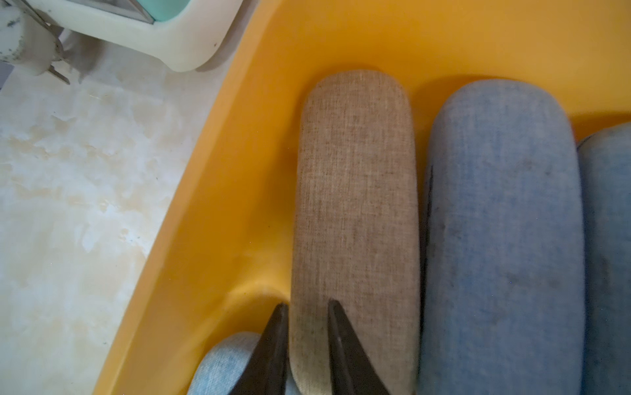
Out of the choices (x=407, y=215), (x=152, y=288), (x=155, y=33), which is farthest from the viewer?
(x=155, y=33)

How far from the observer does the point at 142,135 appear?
0.173 m

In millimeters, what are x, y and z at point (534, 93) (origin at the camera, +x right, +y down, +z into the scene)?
(101, -41, 98)

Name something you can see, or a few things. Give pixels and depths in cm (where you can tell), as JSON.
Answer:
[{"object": "yellow tray", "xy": [375, 37]}, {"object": "tan case", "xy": [355, 204], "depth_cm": 10.2}]

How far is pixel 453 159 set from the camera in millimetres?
102

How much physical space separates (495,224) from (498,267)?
16 mm

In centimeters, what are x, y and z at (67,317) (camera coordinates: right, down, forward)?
(-17.9, 8.6, 16.3)

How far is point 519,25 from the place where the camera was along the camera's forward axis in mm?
90

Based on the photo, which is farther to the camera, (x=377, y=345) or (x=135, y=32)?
(x=135, y=32)

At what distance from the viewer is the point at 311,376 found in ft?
0.305

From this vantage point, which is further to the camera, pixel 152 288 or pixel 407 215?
pixel 407 215

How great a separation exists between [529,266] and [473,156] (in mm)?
45

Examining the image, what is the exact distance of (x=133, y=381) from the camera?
0.282ft

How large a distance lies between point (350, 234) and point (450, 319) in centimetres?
5.0

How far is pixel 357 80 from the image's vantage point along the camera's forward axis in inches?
4.52

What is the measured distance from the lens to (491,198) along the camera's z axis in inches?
3.66

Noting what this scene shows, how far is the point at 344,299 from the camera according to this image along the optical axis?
9.4 cm

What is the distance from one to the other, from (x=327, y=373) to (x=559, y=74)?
0.523ft
